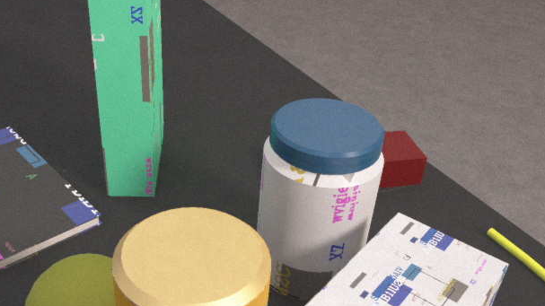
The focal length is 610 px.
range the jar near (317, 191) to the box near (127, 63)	16.3 centimeters
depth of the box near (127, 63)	40.7 centimeters
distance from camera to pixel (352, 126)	35.5 centimeters
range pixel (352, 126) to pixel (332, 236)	6.5 centimeters
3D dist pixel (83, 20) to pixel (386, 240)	57.2 centimeters
